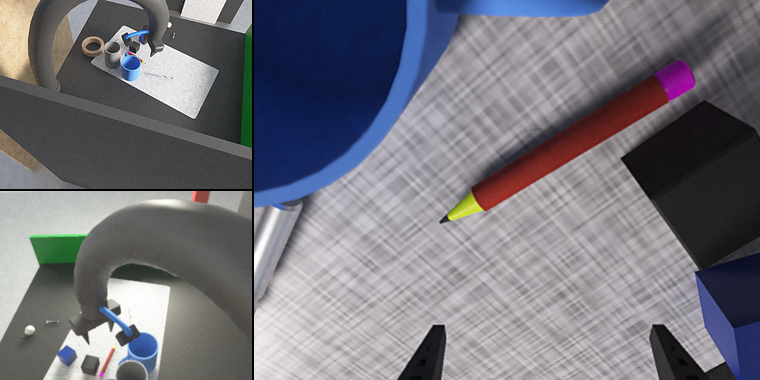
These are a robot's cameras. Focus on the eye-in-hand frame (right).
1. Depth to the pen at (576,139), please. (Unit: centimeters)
15.0 cm
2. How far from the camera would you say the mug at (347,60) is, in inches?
5.6 in
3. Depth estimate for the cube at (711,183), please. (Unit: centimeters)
13.0 cm
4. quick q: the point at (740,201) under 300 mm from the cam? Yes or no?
yes
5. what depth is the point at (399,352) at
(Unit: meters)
0.205 m
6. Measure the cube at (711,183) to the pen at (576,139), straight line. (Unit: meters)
0.046 m
